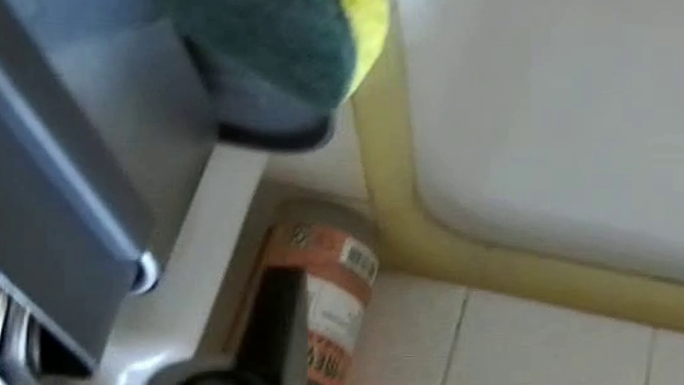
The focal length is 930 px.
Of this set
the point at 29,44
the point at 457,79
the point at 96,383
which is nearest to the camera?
the point at 29,44

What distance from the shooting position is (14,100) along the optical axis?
24.1 centimetres

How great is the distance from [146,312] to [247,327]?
0.868ft

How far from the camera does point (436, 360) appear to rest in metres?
0.517

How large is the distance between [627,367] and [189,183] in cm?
28.9

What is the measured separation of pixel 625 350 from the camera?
511 mm

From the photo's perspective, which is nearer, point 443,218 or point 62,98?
point 62,98

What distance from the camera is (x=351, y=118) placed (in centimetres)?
43.1

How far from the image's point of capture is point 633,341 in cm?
51.3

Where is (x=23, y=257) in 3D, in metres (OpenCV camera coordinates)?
(-0.086, 0.018, 0.256)

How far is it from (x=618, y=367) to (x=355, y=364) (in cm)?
14.6

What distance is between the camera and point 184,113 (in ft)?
1.080

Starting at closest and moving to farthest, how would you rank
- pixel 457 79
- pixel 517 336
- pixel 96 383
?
pixel 96 383, pixel 457 79, pixel 517 336

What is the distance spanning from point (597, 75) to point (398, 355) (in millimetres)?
201

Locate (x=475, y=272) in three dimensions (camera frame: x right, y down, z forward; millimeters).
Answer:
(77, 46, 530)

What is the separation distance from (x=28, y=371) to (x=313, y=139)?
132mm

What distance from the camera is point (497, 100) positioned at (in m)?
0.528

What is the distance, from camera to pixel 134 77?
0.294 m

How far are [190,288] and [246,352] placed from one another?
0.928 feet

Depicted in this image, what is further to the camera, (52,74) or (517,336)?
(517,336)

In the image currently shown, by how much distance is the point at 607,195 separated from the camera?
0.509 metres

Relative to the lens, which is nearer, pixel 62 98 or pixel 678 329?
pixel 62 98

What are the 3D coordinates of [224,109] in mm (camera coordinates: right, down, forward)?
(-45, -32, 359)
